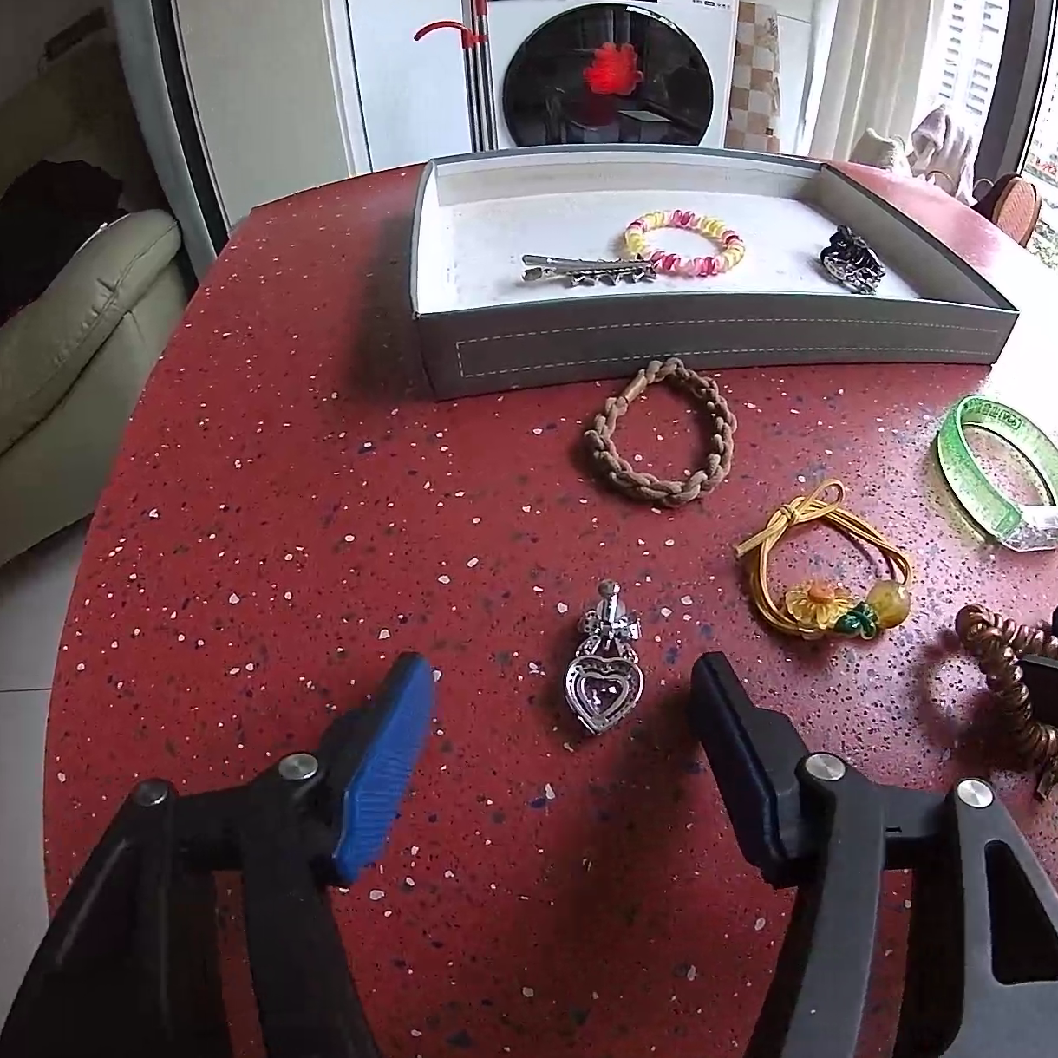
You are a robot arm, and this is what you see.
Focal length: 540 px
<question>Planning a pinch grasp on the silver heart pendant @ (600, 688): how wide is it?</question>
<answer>around 1.8 centimetres</answer>
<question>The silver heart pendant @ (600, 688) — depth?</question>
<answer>around 12.3 centimetres</answer>
